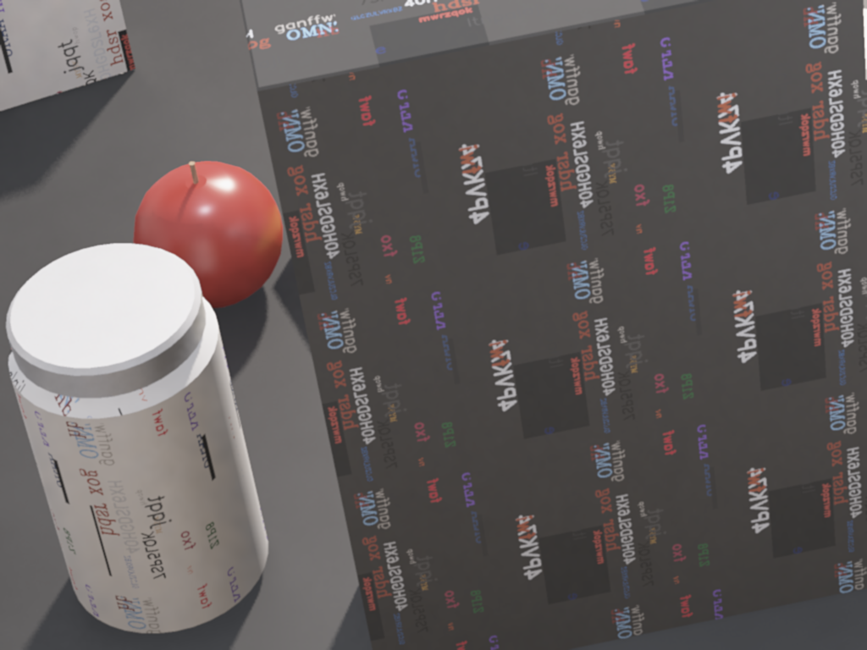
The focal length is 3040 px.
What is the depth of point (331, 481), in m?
1.22
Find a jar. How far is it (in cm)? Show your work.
Position in the image: (136, 437)
Edge pixels: (88, 248), (183, 629)
Size in the image = √((183 - 88)² + (629 - 248)²) = 393 px
Real size ≈ 15.2 cm
Distance = focal length · real size / size in the image = 3040 · 15.2 / 393 = 117.6 cm
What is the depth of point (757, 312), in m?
1.04
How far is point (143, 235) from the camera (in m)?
1.28
